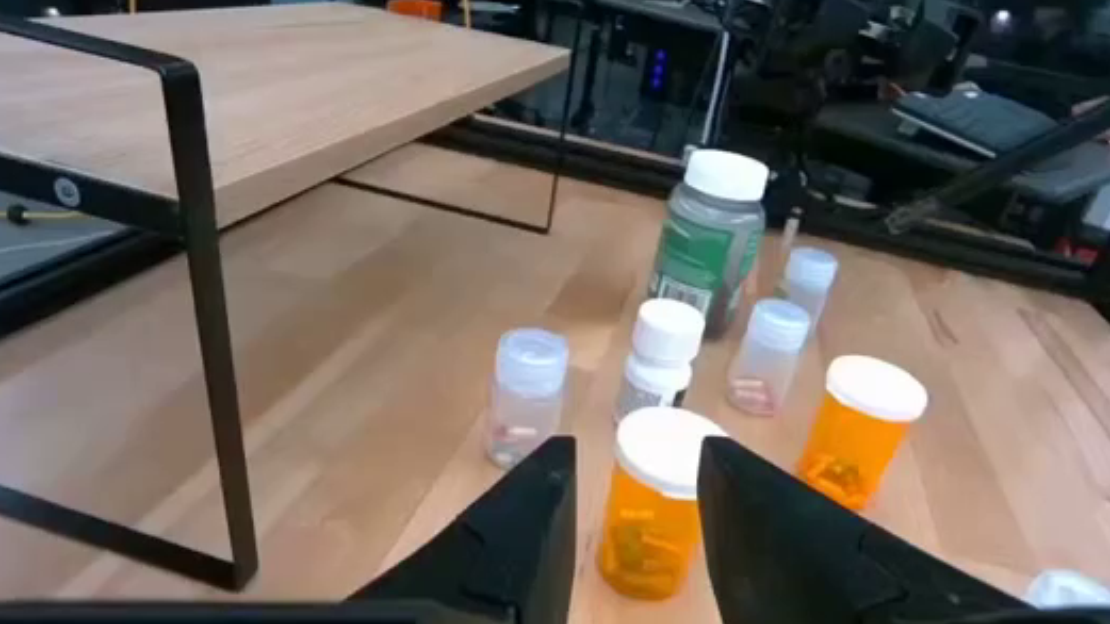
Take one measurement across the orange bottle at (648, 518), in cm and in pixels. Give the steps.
Real span ≈ 7.7 cm
Opposite edges: (630, 597), (676, 407)
Span in pixels = √((676 − 630)² + (597 − 407)²) = 195 px
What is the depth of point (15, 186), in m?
0.182
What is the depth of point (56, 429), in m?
0.298
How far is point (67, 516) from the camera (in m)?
0.259
